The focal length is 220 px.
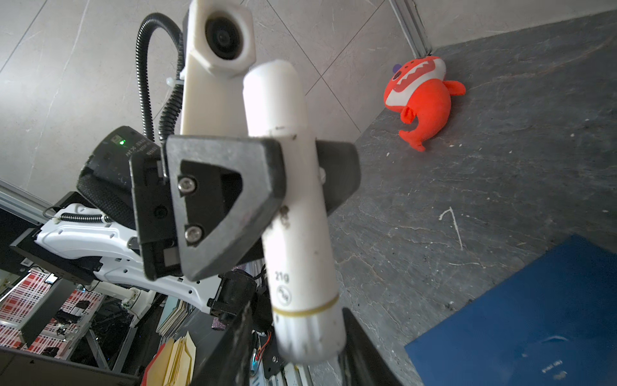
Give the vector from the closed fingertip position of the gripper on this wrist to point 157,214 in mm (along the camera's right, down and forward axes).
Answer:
(-70, -40, 17)

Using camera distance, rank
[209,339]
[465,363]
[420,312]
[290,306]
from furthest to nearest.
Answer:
[209,339]
[420,312]
[465,363]
[290,306]

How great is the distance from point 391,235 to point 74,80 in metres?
0.74

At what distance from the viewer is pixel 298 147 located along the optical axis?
7.0 cm

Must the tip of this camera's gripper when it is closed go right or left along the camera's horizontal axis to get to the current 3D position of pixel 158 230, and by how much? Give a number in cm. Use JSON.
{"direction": "left", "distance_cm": 6.8}

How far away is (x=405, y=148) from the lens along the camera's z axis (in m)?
0.48

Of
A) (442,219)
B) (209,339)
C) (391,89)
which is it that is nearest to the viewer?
(442,219)

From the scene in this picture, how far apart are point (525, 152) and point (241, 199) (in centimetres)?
42.3

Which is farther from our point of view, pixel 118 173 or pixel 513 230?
pixel 513 230

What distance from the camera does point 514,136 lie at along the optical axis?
0.33 meters

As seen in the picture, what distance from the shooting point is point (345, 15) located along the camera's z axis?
593 millimetres

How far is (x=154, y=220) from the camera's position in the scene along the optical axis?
0.359 ft

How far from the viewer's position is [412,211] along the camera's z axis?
14.98 inches

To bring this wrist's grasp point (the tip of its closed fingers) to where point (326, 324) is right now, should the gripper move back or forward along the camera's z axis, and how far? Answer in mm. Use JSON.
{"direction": "back", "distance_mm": 27}

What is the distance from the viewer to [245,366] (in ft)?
0.27

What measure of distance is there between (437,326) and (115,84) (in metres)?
0.76

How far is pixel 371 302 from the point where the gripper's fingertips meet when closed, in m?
0.30

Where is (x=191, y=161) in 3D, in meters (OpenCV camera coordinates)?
(-0.048, -0.014, 0.100)

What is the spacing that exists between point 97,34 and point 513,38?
86.9 centimetres

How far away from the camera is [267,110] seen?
71 millimetres

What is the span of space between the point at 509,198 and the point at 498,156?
7.5cm

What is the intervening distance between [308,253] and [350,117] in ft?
2.30

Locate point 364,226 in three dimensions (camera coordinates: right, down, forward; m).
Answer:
(0.141, 0.064, 0.436)

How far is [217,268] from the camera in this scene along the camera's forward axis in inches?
3.63

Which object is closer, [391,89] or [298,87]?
[298,87]

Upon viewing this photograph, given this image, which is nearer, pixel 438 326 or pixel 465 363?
pixel 465 363

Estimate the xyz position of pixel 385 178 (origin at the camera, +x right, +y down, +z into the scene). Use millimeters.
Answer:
(197, -31, 471)
